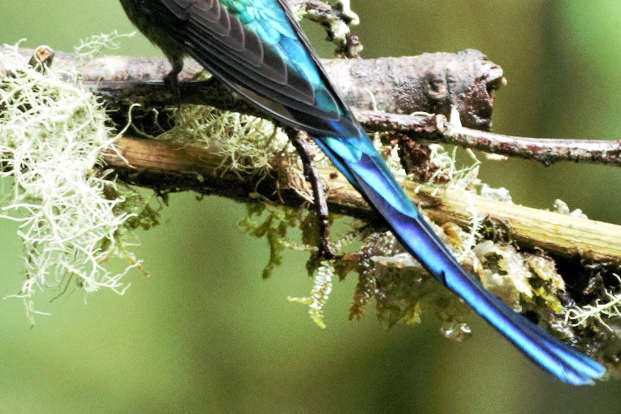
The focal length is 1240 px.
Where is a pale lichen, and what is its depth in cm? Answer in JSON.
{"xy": [55, 174], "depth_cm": 27.9}
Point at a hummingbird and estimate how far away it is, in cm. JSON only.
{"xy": [262, 53], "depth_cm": 27.8}
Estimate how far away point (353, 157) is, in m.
0.27
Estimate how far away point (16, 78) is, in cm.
29.2
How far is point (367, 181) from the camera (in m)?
0.27
